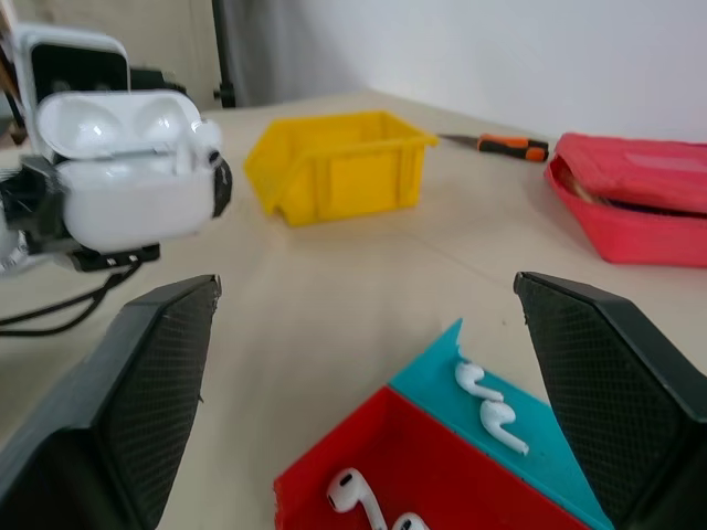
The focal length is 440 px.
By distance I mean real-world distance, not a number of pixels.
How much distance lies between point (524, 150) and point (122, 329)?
2.136ft

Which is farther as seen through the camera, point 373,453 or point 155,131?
point 373,453

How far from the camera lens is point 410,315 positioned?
0.33 metres

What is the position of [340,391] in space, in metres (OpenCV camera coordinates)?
(-0.002, 0.078, 0.266)

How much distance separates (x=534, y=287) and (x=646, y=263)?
387 millimetres

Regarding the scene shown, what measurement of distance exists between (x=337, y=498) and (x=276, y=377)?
0.313 feet

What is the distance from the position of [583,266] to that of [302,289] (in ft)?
0.86

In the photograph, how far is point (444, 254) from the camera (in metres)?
0.41

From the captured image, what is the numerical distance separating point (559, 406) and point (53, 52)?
23.6 centimetres

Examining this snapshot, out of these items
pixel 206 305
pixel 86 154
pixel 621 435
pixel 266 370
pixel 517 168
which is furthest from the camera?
pixel 517 168

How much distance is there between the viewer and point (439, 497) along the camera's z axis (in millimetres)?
206

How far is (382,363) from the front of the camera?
287 millimetres

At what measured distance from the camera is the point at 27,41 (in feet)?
0.61

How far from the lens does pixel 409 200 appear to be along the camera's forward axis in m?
0.48

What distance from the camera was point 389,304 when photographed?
34.4cm

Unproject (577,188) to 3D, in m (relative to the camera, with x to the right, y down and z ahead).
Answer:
(0.255, -0.083, 0.471)

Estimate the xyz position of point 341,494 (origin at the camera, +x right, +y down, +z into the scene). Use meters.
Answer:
(-0.001, 0.105, 0.197)

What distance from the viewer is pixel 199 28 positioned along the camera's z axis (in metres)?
1.05

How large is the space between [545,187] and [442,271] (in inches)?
10.08

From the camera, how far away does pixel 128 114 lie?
0.14 meters

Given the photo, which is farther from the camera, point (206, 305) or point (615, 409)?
point (206, 305)

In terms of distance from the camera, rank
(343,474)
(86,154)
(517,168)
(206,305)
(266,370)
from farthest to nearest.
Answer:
1. (517,168)
2. (266,370)
3. (343,474)
4. (86,154)
5. (206,305)

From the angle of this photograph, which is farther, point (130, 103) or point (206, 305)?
point (130, 103)
